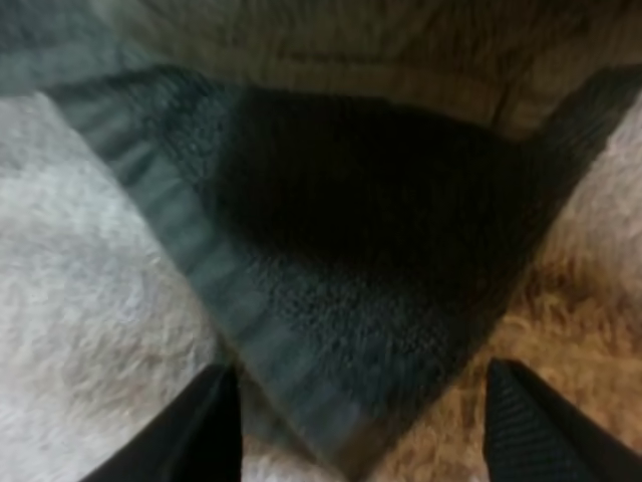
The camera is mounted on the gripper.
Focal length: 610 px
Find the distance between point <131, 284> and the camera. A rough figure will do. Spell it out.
sixteen centimetres
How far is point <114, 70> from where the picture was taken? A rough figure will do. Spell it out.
fourteen centimetres
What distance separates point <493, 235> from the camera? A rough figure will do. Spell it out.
fifteen centimetres
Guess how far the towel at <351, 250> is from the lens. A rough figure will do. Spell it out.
fourteen centimetres
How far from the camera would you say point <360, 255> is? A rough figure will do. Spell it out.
fourteen centimetres
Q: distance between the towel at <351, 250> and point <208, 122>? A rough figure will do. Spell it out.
four centimetres
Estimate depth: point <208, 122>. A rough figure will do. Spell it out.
fourteen centimetres
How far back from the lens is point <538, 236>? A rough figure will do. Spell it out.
fifteen centimetres
